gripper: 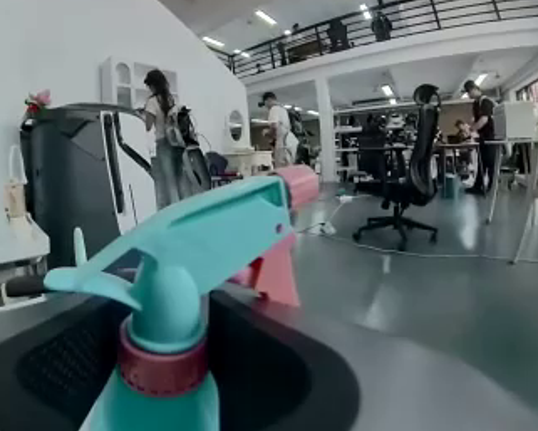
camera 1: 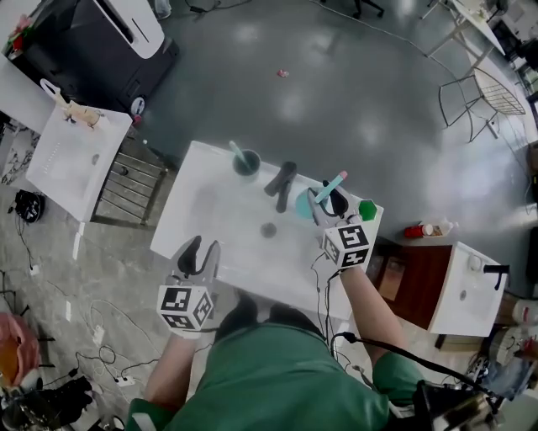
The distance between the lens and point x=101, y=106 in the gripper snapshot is 1.04 metres.
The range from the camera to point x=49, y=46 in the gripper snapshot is 1.37 metres.
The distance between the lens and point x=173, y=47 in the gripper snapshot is 2.66 metres.
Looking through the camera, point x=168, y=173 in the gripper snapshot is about 2.09 metres away.
